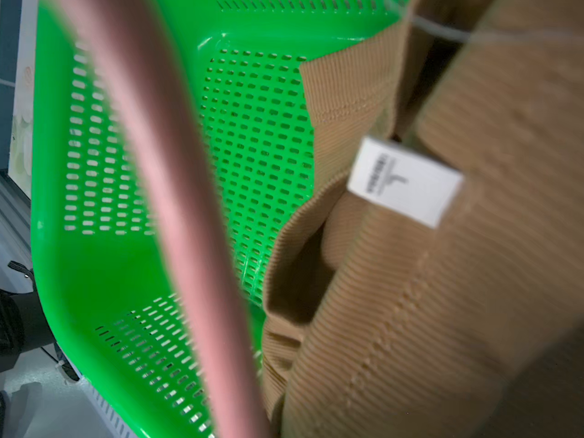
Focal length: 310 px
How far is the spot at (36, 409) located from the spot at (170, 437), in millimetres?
488mm

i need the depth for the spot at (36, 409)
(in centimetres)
44.4cm

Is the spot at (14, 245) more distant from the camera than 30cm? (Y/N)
Y

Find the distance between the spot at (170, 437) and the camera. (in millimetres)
151mm

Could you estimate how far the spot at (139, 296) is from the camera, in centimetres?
24.0cm

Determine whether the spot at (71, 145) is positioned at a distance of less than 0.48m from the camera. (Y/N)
Y

